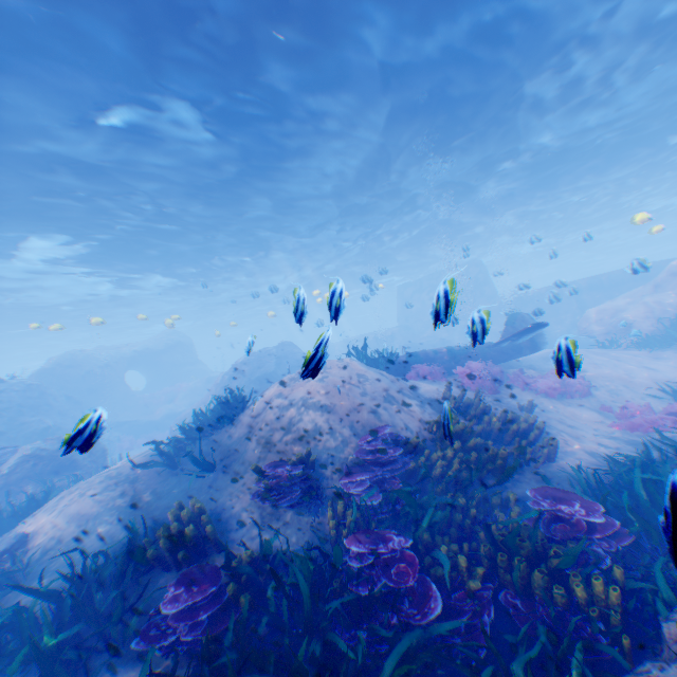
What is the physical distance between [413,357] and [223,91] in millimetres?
11317

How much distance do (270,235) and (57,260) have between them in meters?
12.9

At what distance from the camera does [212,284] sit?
31203mm

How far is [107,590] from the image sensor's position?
5.93m

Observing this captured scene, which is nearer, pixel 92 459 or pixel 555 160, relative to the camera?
pixel 92 459

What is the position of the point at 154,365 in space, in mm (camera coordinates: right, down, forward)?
(-18096, 2660, 33375)

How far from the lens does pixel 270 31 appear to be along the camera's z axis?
9.13m

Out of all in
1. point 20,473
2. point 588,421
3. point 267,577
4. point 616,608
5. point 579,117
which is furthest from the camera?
point 579,117

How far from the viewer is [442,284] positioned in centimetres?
262

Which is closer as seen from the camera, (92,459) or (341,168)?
(92,459)

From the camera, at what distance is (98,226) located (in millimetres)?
17562

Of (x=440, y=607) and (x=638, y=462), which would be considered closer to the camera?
(x=440, y=607)

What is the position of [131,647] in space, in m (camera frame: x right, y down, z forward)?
(-2.98, 4.46, 4.88)

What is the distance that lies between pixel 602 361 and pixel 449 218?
1485 cm

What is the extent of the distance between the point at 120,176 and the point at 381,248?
20343mm

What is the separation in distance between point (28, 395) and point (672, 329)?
113ft

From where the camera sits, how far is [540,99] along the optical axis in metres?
13.9

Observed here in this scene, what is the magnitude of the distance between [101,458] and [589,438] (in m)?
17.9

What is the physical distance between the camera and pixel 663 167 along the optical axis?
76.6 ft

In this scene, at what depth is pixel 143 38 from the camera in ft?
28.7

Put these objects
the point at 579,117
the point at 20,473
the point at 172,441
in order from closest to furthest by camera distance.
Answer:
the point at 172,441 < the point at 20,473 < the point at 579,117

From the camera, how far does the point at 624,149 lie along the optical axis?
19.7 m

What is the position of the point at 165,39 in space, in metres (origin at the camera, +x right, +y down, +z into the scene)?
(-4.53, -7.82, 8.86)
